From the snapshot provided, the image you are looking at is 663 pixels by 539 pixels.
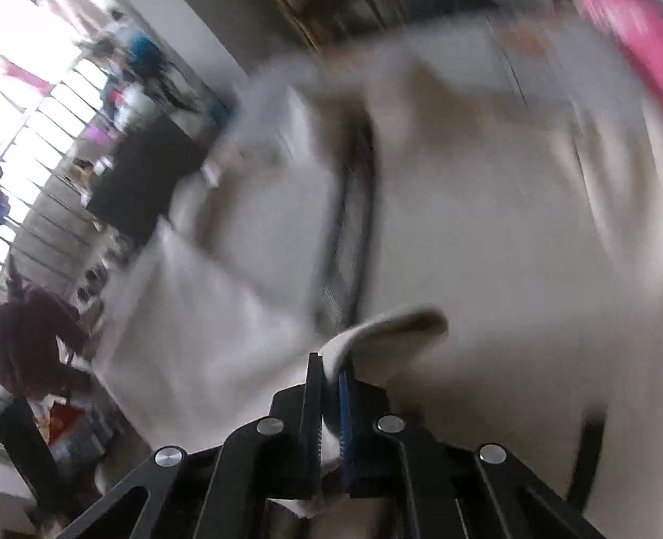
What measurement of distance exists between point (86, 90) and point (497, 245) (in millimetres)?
2869

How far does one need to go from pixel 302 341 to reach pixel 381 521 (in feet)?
0.435

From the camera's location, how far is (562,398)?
0.137 metres

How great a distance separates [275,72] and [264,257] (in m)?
0.434

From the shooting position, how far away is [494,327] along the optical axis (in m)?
0.175

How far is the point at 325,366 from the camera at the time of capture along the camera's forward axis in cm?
11.6

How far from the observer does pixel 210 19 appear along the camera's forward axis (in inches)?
45.54

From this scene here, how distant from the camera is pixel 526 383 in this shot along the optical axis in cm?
15.2

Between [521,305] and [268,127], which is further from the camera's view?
[268,127]

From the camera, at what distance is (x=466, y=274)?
199 mm

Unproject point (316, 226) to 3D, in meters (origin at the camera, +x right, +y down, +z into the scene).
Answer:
(-0.012, -0.036, 0.278)

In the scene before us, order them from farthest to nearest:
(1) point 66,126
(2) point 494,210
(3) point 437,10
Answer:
(1) point 66,126
(3) point 437,10
(2) point 494,210

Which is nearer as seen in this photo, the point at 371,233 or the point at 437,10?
the point at 371,233

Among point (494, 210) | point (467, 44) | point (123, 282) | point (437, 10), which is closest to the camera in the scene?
point (494, 210)

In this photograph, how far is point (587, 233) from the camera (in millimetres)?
166

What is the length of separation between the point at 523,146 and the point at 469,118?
53mm

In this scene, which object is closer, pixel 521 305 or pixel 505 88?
pixel 521 305

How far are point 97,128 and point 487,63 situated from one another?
5.621 ft

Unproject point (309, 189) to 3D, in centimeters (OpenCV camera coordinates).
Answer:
(-2.1, -7.6, 30.9)

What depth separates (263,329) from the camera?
24.6 centimetres

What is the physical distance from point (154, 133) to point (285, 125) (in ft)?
3.697

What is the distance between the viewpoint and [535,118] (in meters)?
0.238

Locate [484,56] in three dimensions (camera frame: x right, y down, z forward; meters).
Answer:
(0.188, -0.263, 0.311)
